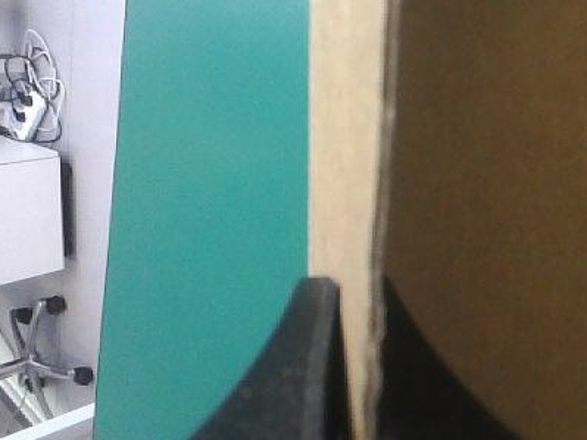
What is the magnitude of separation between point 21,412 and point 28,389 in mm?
111

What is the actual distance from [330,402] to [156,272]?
1.593 ft

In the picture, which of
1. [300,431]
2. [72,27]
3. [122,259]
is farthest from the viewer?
[72,27]

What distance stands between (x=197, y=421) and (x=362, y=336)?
0.484 meters

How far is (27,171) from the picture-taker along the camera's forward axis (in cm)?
250.7

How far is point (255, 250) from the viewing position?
467 mm

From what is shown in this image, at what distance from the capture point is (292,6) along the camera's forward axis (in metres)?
0.399

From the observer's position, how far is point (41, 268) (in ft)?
8.720

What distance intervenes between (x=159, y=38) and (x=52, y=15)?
2150 millimetres

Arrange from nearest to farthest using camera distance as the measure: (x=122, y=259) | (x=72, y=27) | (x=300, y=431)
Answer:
(x=300, y=431)
(x=122, y=259)
(x=72, y=27)

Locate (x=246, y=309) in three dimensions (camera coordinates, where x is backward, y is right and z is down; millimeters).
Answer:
(-486, -30, 58)

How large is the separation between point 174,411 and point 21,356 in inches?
104.78

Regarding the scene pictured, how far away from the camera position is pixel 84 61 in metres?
2.362

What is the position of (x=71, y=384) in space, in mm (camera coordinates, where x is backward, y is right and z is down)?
(-2887, -824, 607)

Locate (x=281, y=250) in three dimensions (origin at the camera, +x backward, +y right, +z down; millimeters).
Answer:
(-446, -7, 18)

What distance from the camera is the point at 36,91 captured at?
2.631 meters

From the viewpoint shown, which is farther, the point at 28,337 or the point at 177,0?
the point at 28,337

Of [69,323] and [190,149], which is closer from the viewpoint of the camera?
[190,149]

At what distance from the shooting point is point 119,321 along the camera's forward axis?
0.629 metres

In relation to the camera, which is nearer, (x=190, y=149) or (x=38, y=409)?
(x=190, y=149)

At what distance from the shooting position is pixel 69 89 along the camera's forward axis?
2466mm

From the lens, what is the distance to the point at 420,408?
3.16 inches
